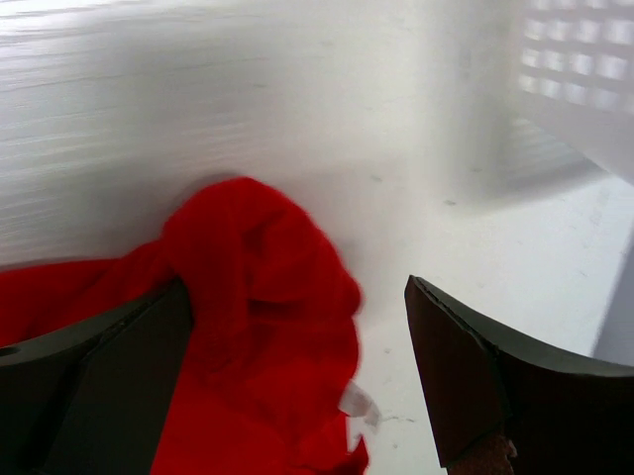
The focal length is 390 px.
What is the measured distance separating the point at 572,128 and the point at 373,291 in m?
0.118

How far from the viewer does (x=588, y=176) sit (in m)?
0.255

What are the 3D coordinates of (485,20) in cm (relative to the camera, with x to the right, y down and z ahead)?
(7.5, -10.0, 17.1)

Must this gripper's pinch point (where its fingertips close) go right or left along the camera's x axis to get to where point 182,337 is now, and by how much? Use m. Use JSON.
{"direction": "left", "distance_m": 0.041}

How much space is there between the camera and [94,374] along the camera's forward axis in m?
0.082

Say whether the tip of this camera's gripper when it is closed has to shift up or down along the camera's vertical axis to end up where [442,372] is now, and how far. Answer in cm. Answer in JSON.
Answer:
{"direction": "down", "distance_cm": 2.0}

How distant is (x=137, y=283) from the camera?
0.140m

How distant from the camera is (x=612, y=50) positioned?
0.403ft

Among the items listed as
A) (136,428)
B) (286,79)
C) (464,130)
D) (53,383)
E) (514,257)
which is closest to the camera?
(53,383)

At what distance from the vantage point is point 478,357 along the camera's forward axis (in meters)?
0.086

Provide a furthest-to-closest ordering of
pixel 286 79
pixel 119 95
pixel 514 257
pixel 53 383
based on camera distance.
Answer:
pixel 514 257, pixel 286 79, pixel 119 95, pixel 53 383

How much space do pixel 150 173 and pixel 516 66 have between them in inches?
6.50

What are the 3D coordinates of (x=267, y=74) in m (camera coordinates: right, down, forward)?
(-0.018, -0.062, 0.142)

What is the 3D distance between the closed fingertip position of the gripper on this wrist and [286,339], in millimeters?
31

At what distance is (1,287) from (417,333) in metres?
0.142

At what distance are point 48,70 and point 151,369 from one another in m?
0.094

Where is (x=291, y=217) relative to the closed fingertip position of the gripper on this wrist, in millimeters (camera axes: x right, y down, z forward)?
(-4, -27, 0)

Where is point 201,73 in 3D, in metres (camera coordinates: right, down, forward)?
(-0.040, -0.059, 0.133)

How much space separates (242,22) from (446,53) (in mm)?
92

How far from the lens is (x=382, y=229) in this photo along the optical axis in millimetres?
198

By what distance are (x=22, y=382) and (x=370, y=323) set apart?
18.2 centimetres

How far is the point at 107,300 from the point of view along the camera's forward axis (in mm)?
140

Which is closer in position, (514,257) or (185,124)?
(185,124)

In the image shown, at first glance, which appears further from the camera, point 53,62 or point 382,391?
point 382,391

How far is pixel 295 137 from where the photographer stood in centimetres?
15.8

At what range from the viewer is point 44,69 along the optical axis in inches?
4.52

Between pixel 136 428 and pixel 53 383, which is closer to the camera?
pixel 53 383
